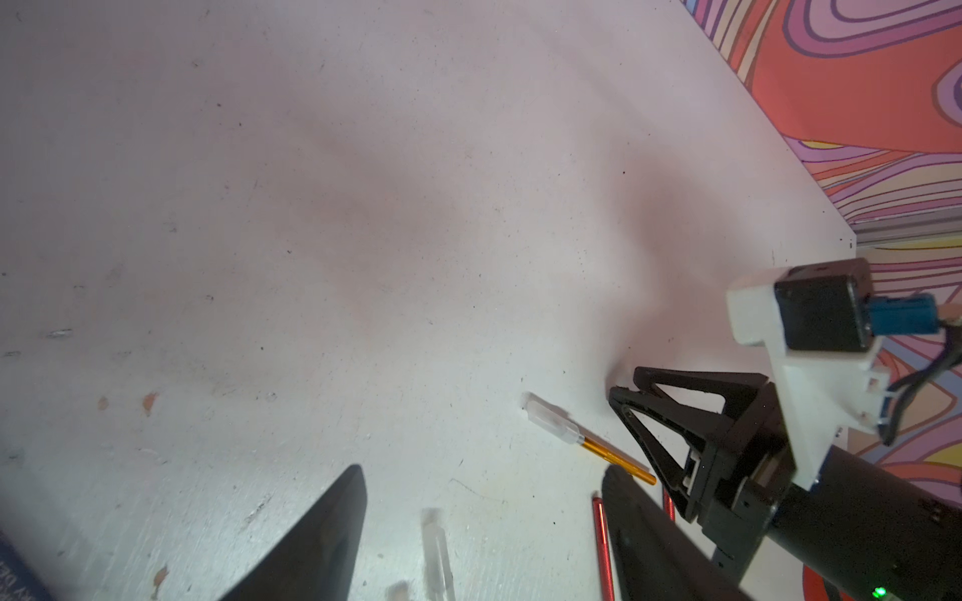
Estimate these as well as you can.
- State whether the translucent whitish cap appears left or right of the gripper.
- right
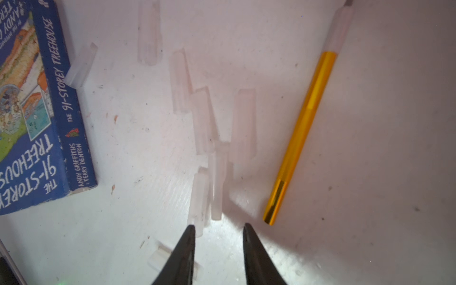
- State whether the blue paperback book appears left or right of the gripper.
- left
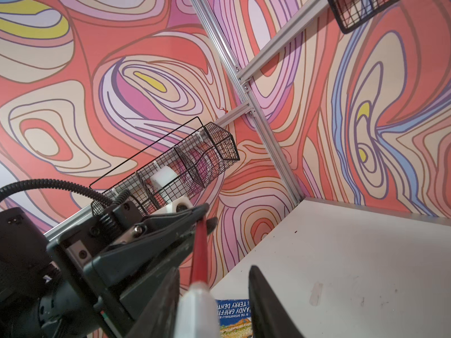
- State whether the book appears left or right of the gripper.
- right
